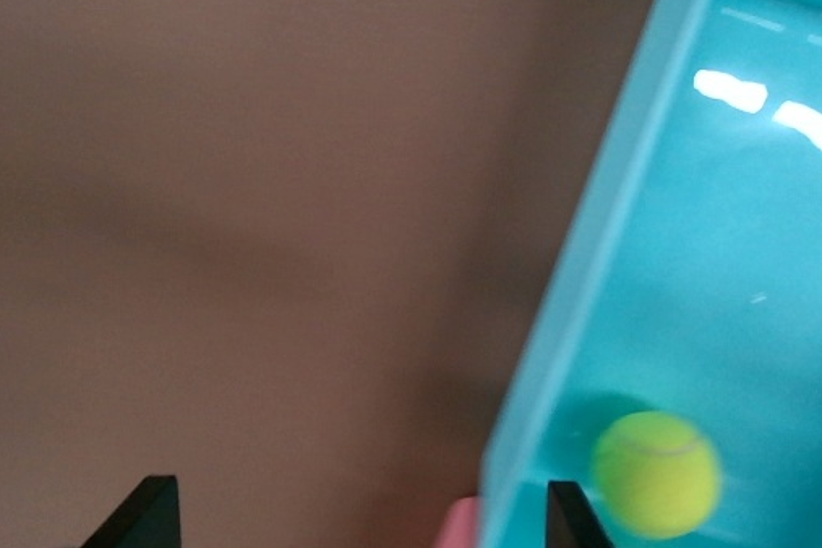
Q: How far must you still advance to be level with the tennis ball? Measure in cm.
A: 14.8
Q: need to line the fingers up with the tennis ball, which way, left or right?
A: right
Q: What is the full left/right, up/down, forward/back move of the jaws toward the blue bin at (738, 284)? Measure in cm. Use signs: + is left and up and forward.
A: (-19.2, +2.9, +17.9)
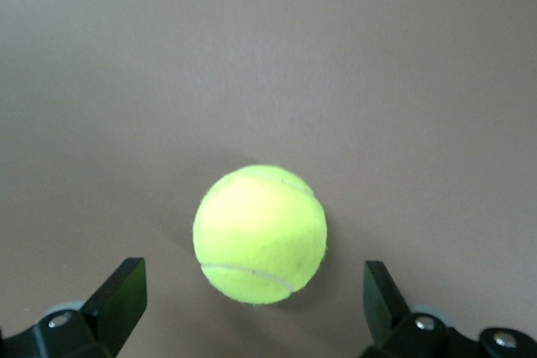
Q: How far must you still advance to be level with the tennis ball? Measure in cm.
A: 1.7
